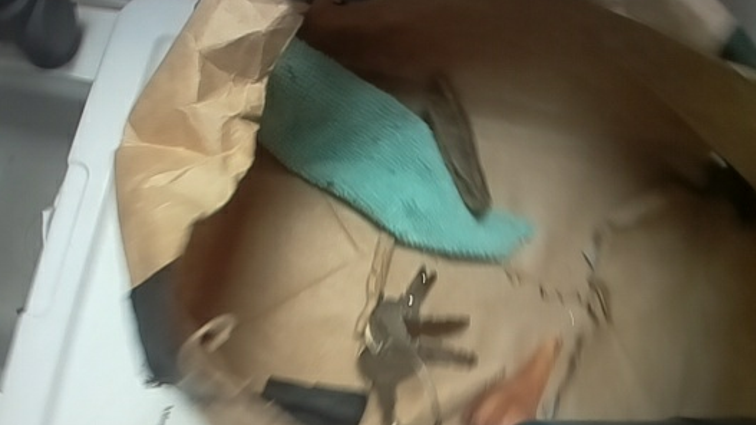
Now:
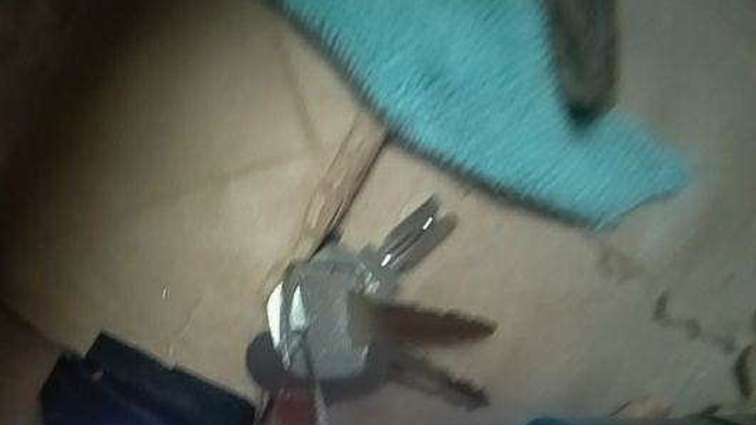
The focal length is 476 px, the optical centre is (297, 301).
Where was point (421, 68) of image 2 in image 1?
[405, 210]
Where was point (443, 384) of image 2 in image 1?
[453, 357]
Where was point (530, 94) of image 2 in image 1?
[455, 211]
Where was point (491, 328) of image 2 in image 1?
[467, 322]
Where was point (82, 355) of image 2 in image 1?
[260, 392]
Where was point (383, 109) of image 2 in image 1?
[394, 231]
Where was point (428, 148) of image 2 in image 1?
[416, 244]
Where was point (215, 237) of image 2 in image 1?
[322, 310]
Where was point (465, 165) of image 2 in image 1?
[435, 248]
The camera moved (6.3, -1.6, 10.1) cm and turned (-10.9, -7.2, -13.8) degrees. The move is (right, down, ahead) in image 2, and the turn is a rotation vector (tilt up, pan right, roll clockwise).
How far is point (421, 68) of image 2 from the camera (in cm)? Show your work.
Match in image 1: (405, 210)
Lens distortion: small
Without the rotation = (405, 210) rotated by (10.9, 7.2, 13.8) degrees = (510, 146)
Shift in x = 510 - 421 = 89 px
Pixels from centre = 510 - 297 = 213 px
Depth = (focal length · move right - pixels from centre · move ahead) / shift = (476 · 6.3 - 213 · 10.1) / 89 = (2998.8 - 2151.3) / 89 = 847.5 / 89 = 9.5 cm
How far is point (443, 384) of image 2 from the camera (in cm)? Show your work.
Match in image 1: (453, 357)
Lens distortion: small
Without the rotation = (453, 357) rotated by (10.9, 7.2, 13.8) degrees = (512, 312)
Shift in y = 312 - 384 = -72 px
Pixels from centre = 312 - 301 = 11 px
Depth = (focal length · move down - pixels from centre · move ahead) / shift = (476 · (-1.6) - 11 · 10.1) / (-72) = (-761.6 - 111.1) / (-72) = -872.7 / (-72) = 12.1 cm
